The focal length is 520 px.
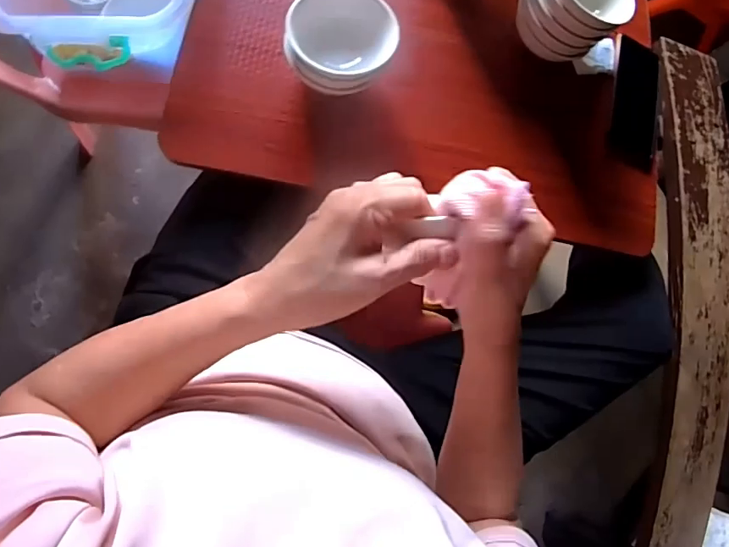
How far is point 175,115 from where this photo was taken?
0.476 m

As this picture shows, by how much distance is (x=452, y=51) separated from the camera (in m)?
0.543

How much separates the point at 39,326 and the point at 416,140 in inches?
34.78

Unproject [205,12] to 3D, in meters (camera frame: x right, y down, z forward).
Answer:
(-0.167, -0.276, 0.484)

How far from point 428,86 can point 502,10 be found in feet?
0.508

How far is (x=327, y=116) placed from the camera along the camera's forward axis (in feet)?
1.655

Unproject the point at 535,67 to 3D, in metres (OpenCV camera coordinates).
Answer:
(0.206, -0.238, 0.557)

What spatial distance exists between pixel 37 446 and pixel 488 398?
29.8 centimetres

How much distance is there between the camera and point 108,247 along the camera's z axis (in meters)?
1.010

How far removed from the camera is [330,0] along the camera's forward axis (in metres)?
0.429

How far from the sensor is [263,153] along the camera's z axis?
500mm

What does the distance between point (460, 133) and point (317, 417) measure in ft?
1.080

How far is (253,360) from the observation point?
40.1 centimetres

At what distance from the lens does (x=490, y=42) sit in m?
0.553

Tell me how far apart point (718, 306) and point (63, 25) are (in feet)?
2.930

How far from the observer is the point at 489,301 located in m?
0.313

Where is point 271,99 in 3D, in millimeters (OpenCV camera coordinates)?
(-93, -174, 497)
